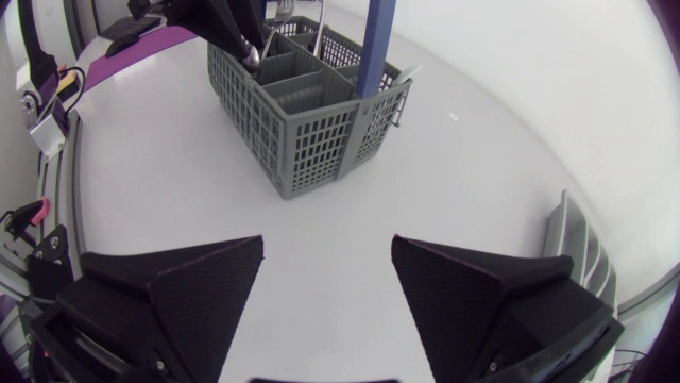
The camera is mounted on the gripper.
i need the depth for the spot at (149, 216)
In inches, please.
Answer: 8.4
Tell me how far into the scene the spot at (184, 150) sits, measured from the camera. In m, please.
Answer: 0.273
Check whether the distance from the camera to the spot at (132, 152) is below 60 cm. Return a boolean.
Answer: True
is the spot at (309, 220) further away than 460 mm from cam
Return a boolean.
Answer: False
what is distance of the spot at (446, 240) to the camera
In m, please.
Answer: 0.255
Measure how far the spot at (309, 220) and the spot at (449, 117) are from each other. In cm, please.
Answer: 34.1
